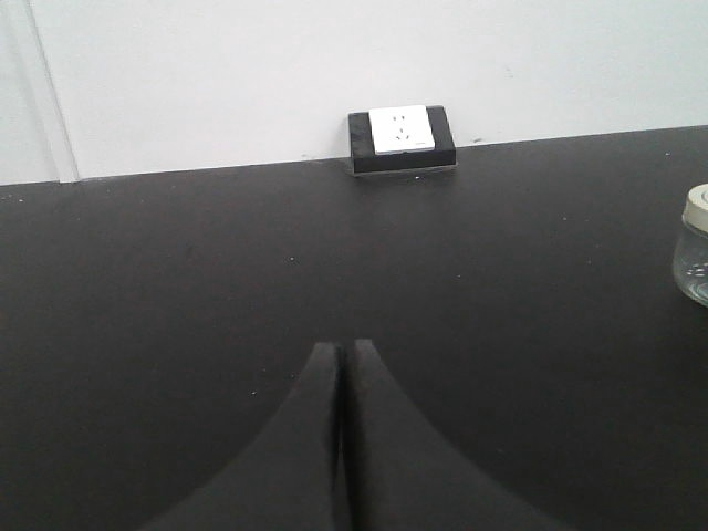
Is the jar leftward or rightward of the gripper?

Right.

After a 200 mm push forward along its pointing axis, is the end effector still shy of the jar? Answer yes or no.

Yes.

